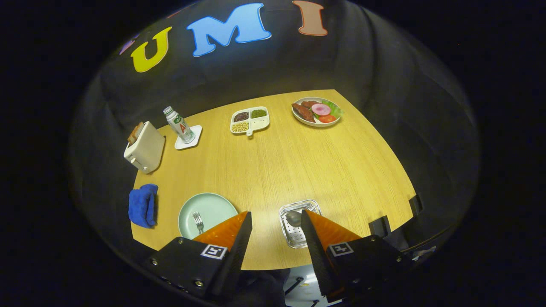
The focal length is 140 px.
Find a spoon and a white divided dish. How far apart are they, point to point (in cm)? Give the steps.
Spoon: at (293, 218), depth ≈ 28.4 cm
White divided dish: at (250, 120), depth ≈ 55.7 cm
Difference across the image ≈ 37.0 cm
Depth difference = 55.7 − 28.4 = 27.3 cm
Distance = √(difference across the image² + depth difference²) = √(37.0² + 27.3²) = 46.0 cm
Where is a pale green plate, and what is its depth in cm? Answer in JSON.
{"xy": [213, 207], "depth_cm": 33.0}
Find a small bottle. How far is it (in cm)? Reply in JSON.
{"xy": [179, 125], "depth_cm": 43.0}
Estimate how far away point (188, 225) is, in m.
0.285
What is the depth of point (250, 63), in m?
0.493
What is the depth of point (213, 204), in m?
0.334
